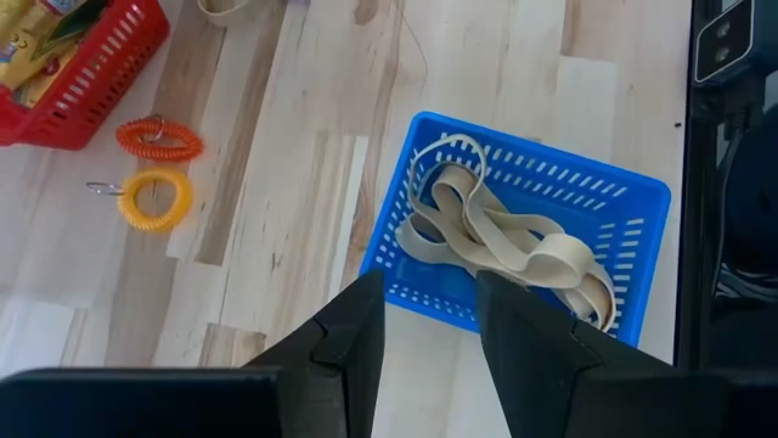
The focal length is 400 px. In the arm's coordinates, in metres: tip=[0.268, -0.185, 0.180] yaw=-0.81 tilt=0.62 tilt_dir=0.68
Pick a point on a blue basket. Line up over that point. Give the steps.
Blue basket: pixel (609, 205)
Spot straight below the gripper: (399, 310)
Error right in the image ~ 0.138 m
Error up in the image ~ 0.067 m
Image right, in the arm's axes = (cos(yaw), sin(yaw)) = (cos(-0.81), sin(-0.81)) = (0.689, -0.724)
Image up, in the arm's axes = (-sin(yaw), cos(yaw)) = (0.724, 0.689)
Move = error right * image right + error up * image up = 0.138 * (0.689, -0.724) + 0.067 * (0.724, 0.689) = (0.144, -0.054) m
New position = tip + move = (0.268, -0.185) + (0.144, -0.054) = (0.412, -0.239) m
Length of the move = sqrt(0.144**2 + (-0.054)**2) = 0.154 m
Lined up to begin with (within 0.02 m)? 0.154 >= 0.02, so no
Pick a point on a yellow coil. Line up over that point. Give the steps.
Yellow coil: pixel (144, 223)
Spot straight below the gripper: (399, 310)
Error right in the image ~ -0.183 m
Error up in the image ~ 0.065 m
Image right, in the arm's axes = (cos(yaw), sin(yaw)) = (cos(-0.81), sin(-0.81)) = (0.689, -0.724)
Image up, in the arm's axes = (-sin(yaw), cos(yaw)) = (0.724, 0.689)
Move = error right * image right + error up * image up = -0.183 * (0.689, -0.724) + 0.065 * (0.724, 0.689) = (-0.079, 0.177) m
New position = tip + move = (0.268, -0.185) + (-0.079, 0.177) = (0.189, -0.008) m
Length of the move = sqrt((-0.079)**2 + 0.177**2) = 0.194 m
Lined up to begin with (within 0.02 m)? 0.194 >= 0.02, so no
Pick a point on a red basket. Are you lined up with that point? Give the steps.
Red basket: pixel (57, 125)
Spot straight below the gripper: (399, 310)
Error right in the image ~ -0.237 m
Error up in the image ~ 0.127 m
Image right, in the arm's axes = (cos(yaw), sin(yaw)) = (cos(-0.81), sin(-0.81)) = (0.689, -0.724)
Image up, in the arm's axes = (-sin(yaw), cos(yaw)) = (0.724, 0.689)
Move = error right * image right + error up * image up = -0.237 * (0.689, -0.724) + 0.127 * (0.724, 0.689) = (-0.071, 0.259) m
New position = tip + move = (0.268, -0.185) + (-0.071, 0.259) = (0.197, 0.074) m
Length of the move = sqrt((-0.071)**2 + 0.259**2) = 0.269 m
Lined up (within 0.02 m)? 0.269 >= 0.02, so no
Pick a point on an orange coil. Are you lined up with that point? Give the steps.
Orange coil: pixel (154, 128)
Spot straight below the gripper: (399, 310)
Error right in the image ~ -0.181 m
Error up in the image ~ 0.138 m
Image right, in the arm's axes = (cos(yaw), sin(yaw)) = (cos(-0.81), sin(-0.81)) = (0.689, -0.724)
Image up, in the arm's axes = (-sin(yaw), cos(yaw)) = (0.724, 0.689)
Move = error right * image right + error up * image up = -0.181 * (0.689, -0.724) + 0.138 * (0.724, 0.689) = (-0.025, 0.226) m
New position = tip + move = (0.268, -0.185) + (-0.025, 0.226) = (0.243, 0.041) m
Length of the move = sqrt((-0.025)**2 + 0.226**2) = 0.227 m
Lined up (within 0.02 m)? 0.227 >= 0.02, so no
